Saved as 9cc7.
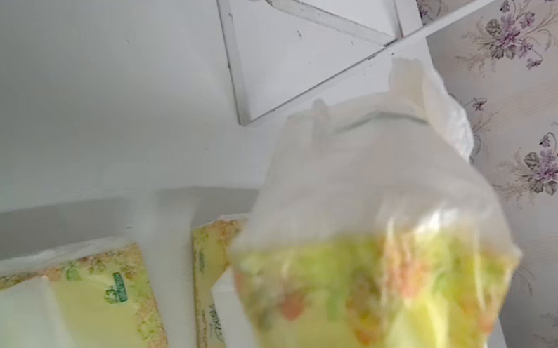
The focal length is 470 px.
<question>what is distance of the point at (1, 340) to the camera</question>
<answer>The camera is separated from the point at (1, 340) by 23.5cm.</answer>
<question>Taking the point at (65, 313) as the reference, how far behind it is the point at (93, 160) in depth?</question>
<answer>The additional distance from the camera to the point at (93, 160), beyond the point at (65, 313), is 7.5cm.</answer>
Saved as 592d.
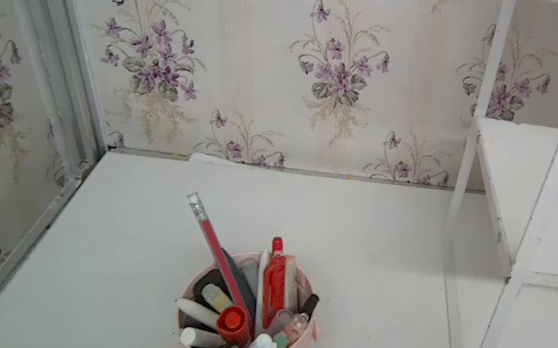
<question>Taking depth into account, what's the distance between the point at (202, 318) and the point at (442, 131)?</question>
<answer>The estimated distance from the point at (442, 131) to the point at (202, 318) is 40.7cm.</answer>
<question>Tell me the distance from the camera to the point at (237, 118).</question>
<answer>The z-distance from the camera to the point at (237, 118) is 64.4cm.</answer>
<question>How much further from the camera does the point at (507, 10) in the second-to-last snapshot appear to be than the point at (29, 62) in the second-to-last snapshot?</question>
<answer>The point at (507, 10) in the second-to-last snapshot sits deeper in the scene than the point at (29, 62) in the second-to-last snapshot, by 37.3cm.</answer>
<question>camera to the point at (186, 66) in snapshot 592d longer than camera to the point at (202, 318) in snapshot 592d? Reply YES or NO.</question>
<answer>YES</answer>
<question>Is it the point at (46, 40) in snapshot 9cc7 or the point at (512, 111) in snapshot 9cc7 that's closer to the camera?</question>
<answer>Comparing the point at (46, 40) in snapshot 9cc7 with the point at (512, 111) in snapshot 9cc7, the nearer to the camera is the point at (46, 40) in snapshot 9cc7.</answer>
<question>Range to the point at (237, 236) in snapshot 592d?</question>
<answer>The scene depth at the point at (237, 236) in snapshot 592d is 55.6cm.</answer>
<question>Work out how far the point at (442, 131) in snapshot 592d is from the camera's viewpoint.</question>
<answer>The scene depth at the point at (442, 131) in snapshot 592d is 60.9cm.</answer>
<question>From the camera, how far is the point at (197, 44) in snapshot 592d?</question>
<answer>The distance from the camera to the point at (197, 44) in snapshot 592d is 59.8cm.</answer>
